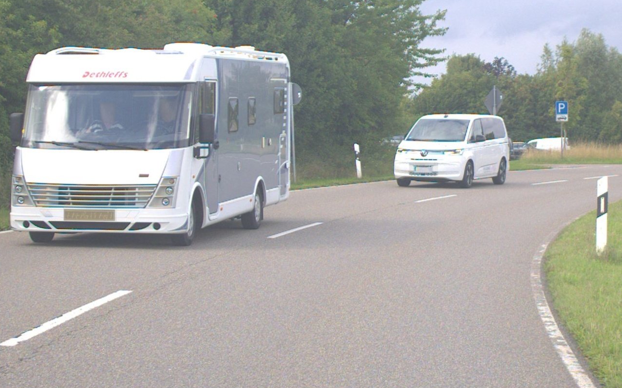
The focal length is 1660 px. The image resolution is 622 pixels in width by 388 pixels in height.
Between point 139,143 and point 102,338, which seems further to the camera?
point 139,143

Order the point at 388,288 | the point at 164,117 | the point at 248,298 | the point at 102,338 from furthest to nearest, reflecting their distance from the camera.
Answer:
the point at 164,117 > the point at 388,288 > the point at 248,298 > the point at 102,338

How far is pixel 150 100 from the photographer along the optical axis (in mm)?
24761

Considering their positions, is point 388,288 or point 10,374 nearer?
point 10,374

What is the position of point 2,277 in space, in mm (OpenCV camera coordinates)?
(-3017, 812, 16286)

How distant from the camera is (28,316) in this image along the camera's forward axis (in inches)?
521

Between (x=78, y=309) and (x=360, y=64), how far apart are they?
39.0 m

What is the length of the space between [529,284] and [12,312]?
5.73 metres

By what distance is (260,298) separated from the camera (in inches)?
586

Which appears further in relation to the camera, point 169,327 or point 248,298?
point 248,298

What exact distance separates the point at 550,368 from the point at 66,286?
19.6 ft

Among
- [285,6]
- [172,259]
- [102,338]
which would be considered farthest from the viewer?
[285,6]

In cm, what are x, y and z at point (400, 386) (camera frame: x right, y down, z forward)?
(53, 115, 998)

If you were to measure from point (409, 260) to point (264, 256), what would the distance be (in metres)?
1.70

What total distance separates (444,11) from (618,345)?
146ft

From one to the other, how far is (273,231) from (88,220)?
11.3 ft

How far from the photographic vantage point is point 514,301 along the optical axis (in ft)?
49.8

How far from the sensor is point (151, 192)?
69.8ft

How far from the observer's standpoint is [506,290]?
16171mm

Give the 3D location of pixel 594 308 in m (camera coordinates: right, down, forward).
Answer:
(2.38, 0.96, 13.98)

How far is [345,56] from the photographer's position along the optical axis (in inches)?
2007

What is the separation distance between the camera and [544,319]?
13.8m

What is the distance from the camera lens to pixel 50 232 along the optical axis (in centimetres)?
2290
